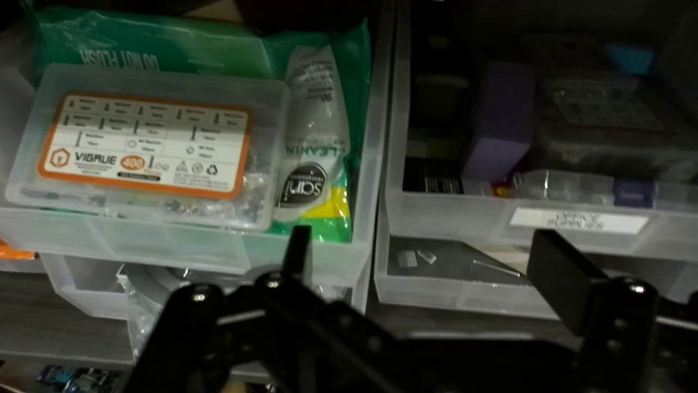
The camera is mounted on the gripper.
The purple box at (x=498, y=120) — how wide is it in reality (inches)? 1.8 inches
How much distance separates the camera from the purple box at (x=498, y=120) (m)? 0.322 metres
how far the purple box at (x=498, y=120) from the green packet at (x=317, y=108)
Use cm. 14.9 centimetres
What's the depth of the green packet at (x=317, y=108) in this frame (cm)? 27.8 centimetres
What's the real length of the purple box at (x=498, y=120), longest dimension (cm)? 10.5 centimetres
